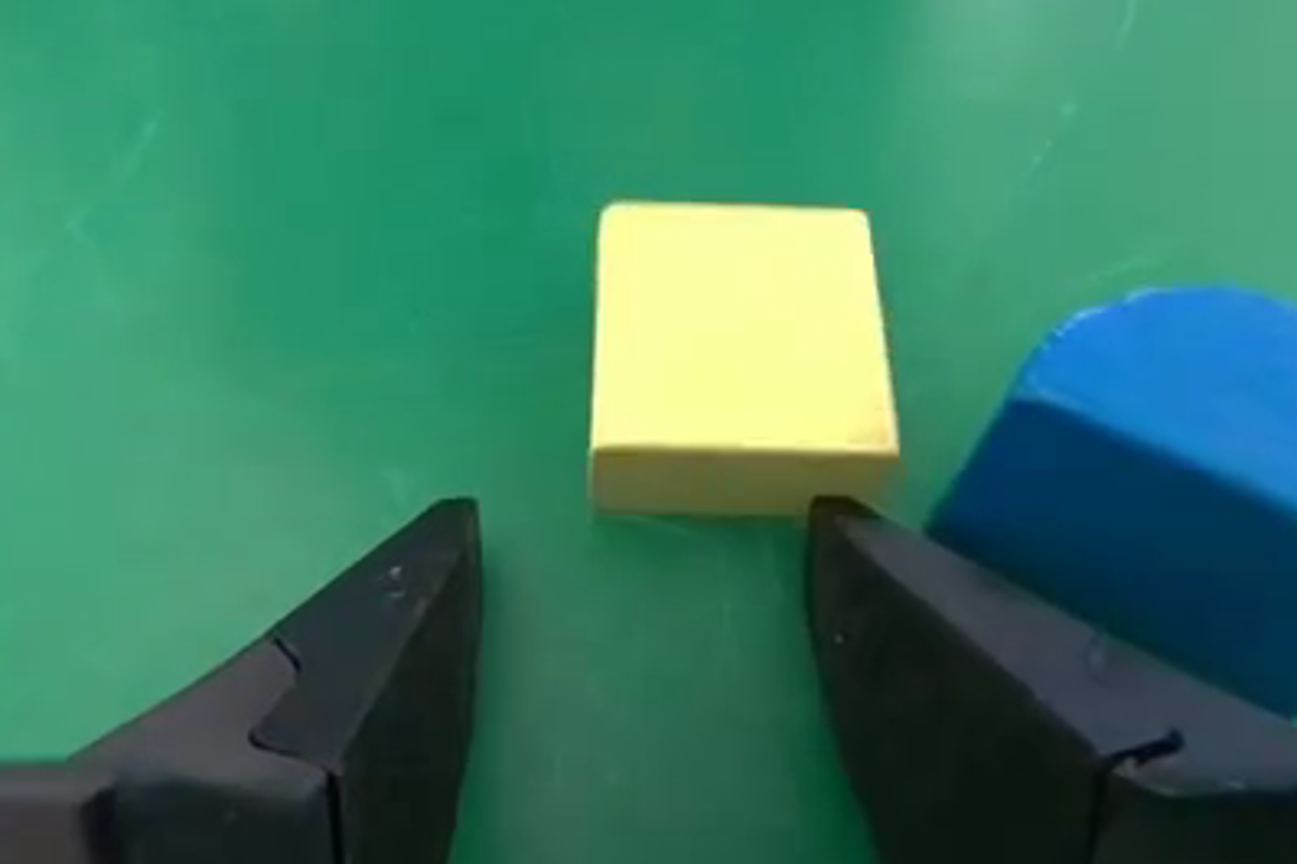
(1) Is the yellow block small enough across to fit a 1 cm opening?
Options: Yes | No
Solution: No
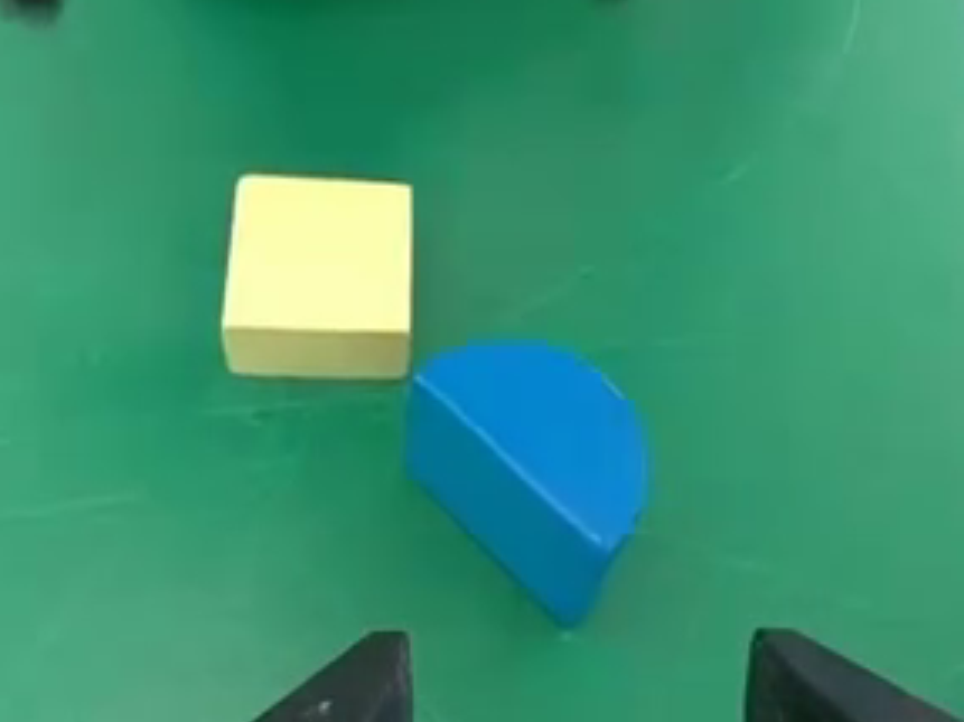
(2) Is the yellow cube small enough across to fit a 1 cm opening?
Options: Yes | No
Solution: No
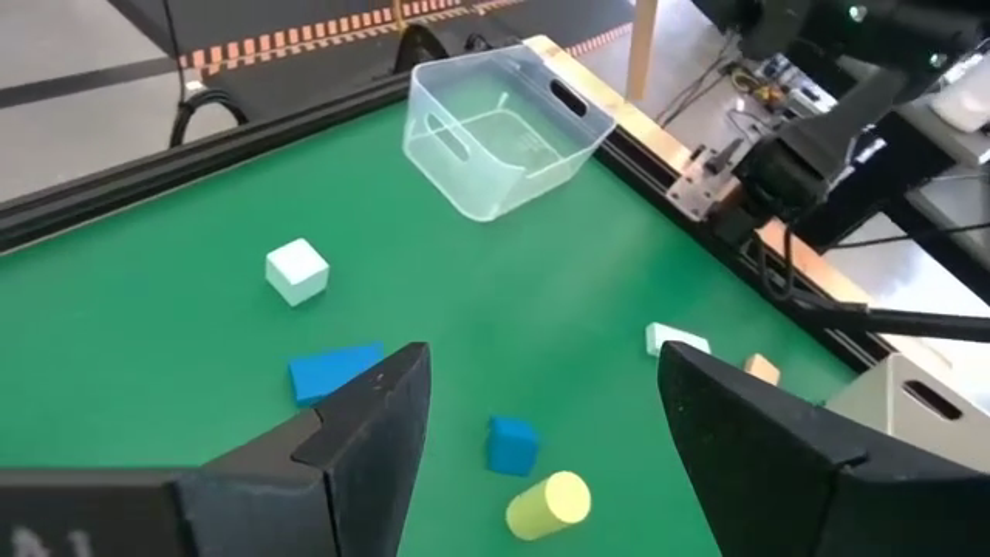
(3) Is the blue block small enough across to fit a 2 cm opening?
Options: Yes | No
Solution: No
